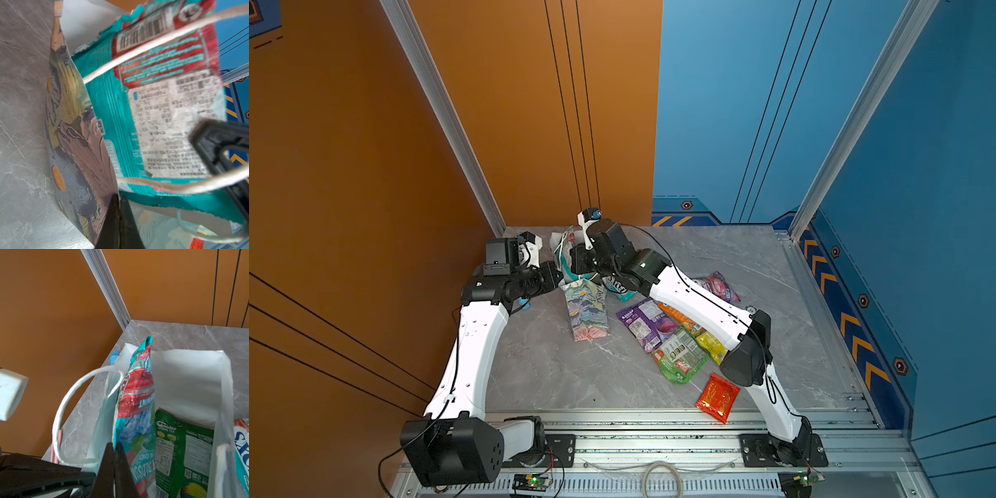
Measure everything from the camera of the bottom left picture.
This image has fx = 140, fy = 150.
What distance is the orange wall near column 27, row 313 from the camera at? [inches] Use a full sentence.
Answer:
From the viewpoint of this photo, the orange wall near column 27, row 313 is 14.5 inches away.
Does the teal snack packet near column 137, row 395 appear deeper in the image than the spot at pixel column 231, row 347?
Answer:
No
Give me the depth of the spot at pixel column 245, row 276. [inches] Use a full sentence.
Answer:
From where the picture was taken, the spot at pixel column 245, row 276 is about 13.0 inches away.
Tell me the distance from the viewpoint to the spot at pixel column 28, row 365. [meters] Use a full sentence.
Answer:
The estimated depth of the spot at pixel column 28, row 365 from the camera is 0.405 meters.
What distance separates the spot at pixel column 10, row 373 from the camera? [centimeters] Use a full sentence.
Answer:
The distance between the lens and the spot at pixel column 10, row 373 is 9.9 centimeters.
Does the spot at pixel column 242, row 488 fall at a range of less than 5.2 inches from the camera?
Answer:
No
